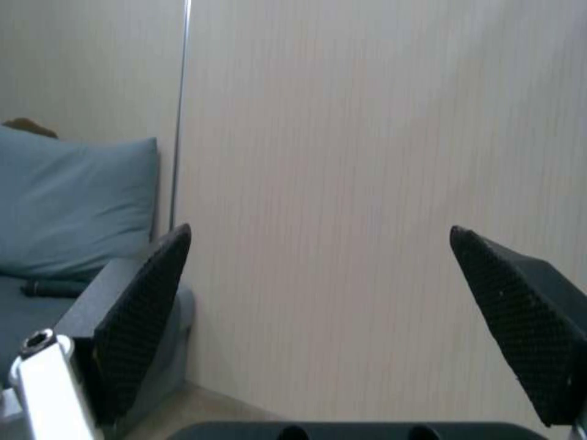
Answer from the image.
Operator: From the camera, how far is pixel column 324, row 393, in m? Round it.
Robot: 0.93
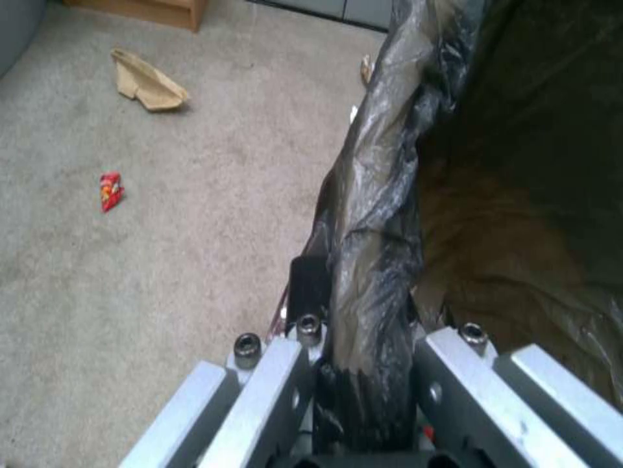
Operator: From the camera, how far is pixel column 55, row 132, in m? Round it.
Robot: 0.64
